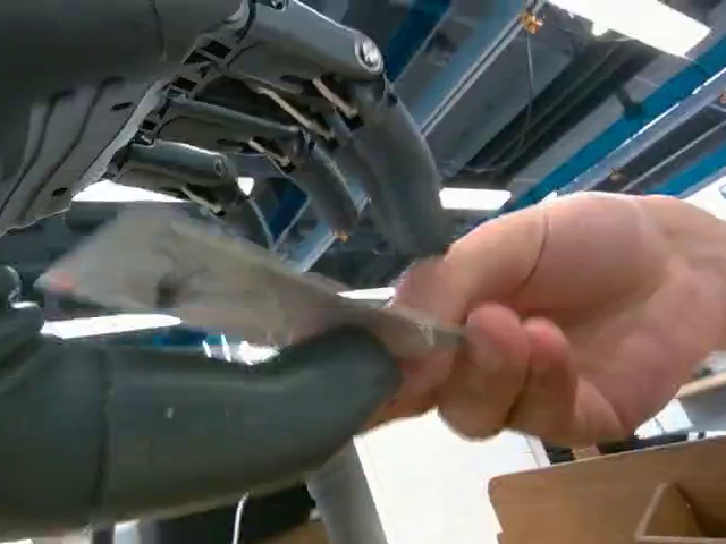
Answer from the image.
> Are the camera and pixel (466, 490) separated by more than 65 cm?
no
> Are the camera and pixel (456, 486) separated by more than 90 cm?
no
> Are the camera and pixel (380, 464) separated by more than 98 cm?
no
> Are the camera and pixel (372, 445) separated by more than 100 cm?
no
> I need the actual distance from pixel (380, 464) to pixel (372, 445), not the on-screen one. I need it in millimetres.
approx. 16 mm
